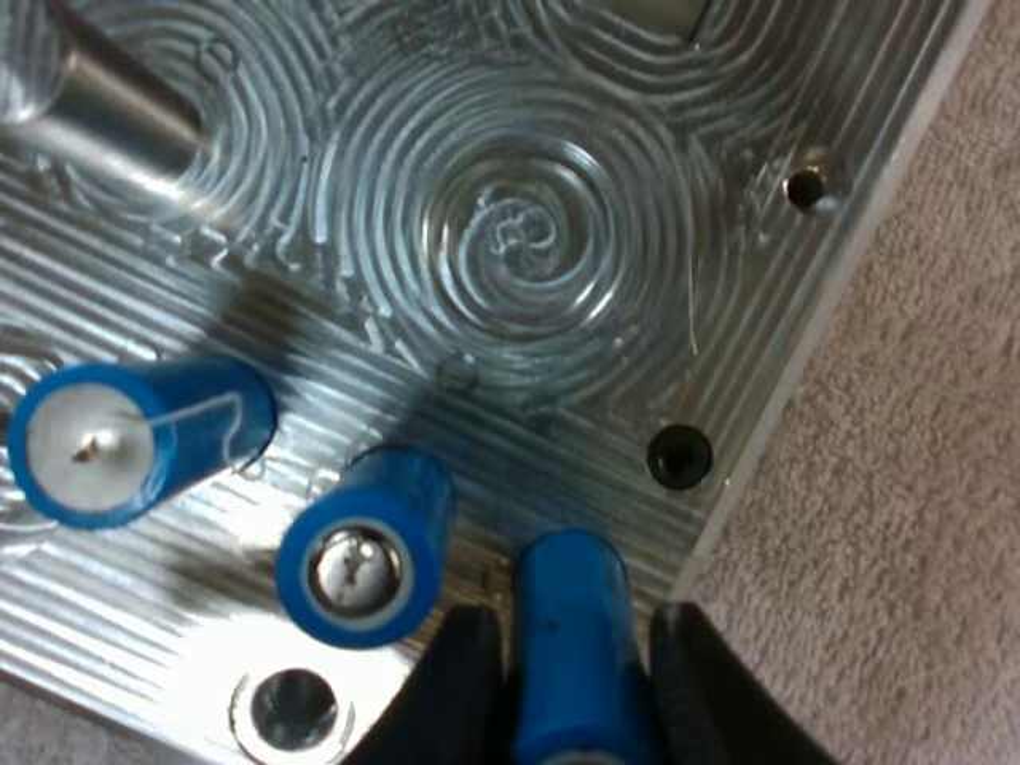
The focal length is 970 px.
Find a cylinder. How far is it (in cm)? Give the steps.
Pixel: (112, 439)
Opposite edges: (139, 365), (145, 510)
Apparent size = √((145 − 139)² + (510 − 365)²) = 145 px
Real size ≈ 1.6 cm
Distance from the camera = focal length × real size ÷ apparent size = 970 × 1.6 ÷ 145 = 10.7 cm
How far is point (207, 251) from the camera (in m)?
0.153
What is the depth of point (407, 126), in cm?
15.2
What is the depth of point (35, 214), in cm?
15.3
